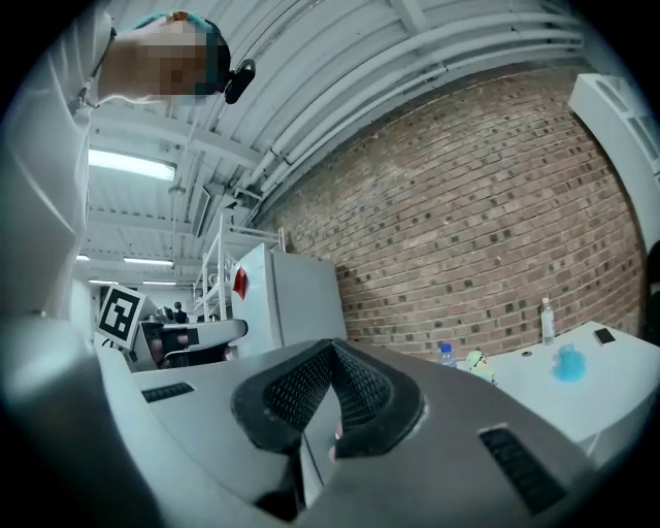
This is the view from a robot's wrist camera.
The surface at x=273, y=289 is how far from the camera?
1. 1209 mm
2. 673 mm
2

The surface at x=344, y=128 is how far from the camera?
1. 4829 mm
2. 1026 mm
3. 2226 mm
2

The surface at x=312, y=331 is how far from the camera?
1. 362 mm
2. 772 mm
2

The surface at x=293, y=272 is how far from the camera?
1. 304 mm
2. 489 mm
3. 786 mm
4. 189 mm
3

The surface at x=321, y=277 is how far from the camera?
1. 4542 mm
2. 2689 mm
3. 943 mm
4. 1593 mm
3

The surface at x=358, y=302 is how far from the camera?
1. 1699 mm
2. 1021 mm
2

